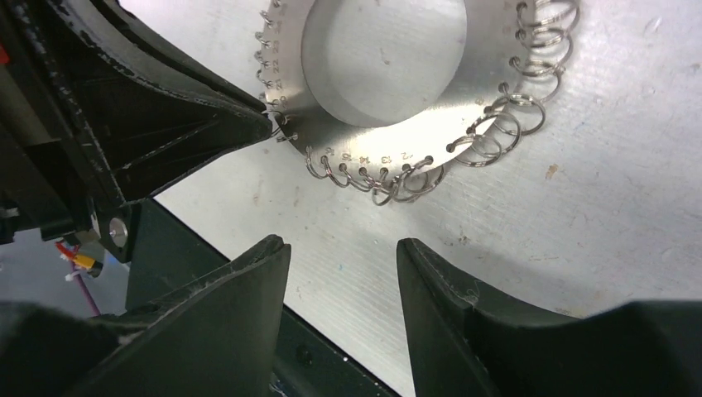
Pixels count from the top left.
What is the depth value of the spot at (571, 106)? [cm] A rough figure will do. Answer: About 15 cm from the camera.
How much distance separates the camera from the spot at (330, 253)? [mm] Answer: That's 228 mm.
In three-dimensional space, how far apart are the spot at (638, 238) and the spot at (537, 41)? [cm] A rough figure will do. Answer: Around 9 cm.
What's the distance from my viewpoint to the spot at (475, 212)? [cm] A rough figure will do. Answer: Depth: 18 cm.
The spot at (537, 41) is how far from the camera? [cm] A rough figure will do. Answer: I'd estimate 15 cm.
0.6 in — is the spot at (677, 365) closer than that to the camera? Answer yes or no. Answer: no
